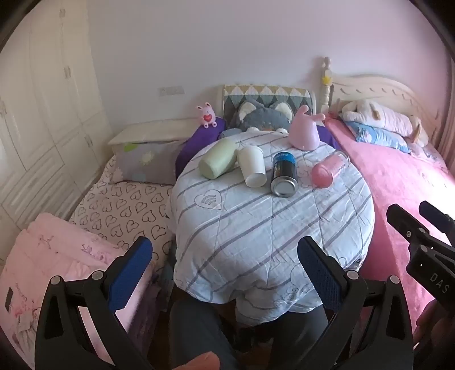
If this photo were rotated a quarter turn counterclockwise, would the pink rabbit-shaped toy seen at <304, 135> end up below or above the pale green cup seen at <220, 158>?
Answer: above
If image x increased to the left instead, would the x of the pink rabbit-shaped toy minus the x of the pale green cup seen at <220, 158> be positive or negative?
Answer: negative
